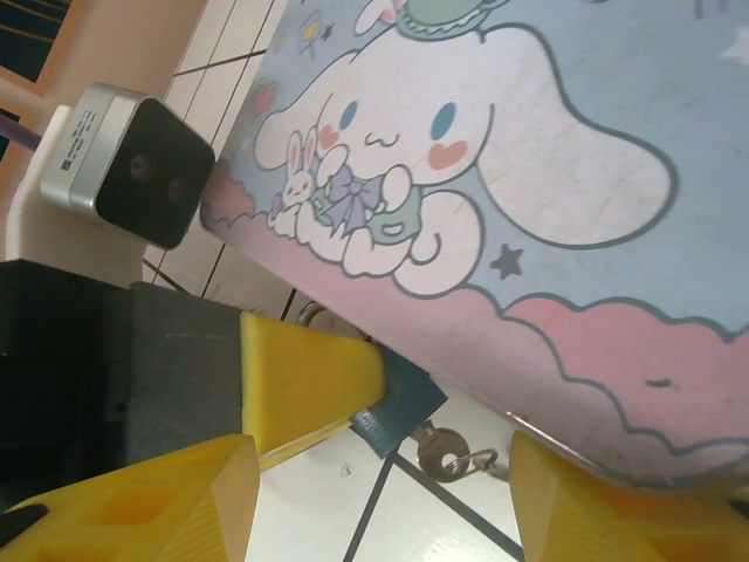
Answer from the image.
> I want to know how far the cartoon tin box located at (527, 199) is from the camera. Measure in m.
0.075 m.
> The cartoon tin box located at (527, 199): lateral and vertical shift needed to align the TCP? Measure in m.
Slide 0.023 m to the right and 0.051 m up.
